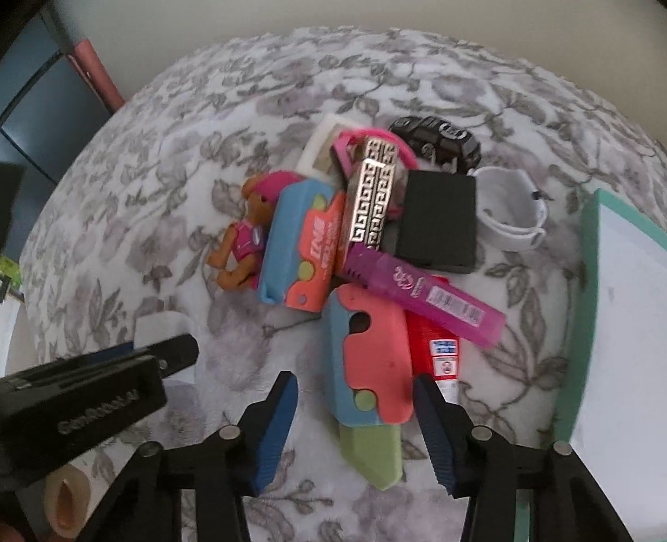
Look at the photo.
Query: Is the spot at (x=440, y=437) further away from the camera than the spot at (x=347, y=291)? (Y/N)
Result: N
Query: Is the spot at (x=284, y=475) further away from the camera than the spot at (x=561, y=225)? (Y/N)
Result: N
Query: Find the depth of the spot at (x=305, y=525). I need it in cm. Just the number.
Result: 10.8
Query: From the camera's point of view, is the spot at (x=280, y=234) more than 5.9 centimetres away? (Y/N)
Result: Y
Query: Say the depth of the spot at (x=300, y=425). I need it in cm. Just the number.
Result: 13.5
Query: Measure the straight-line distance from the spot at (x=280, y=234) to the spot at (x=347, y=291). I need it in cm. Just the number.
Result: 4.3
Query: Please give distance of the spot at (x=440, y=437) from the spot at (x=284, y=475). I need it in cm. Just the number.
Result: 9.8
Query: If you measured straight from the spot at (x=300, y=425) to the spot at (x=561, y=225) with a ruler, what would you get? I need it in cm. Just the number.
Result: 21.5
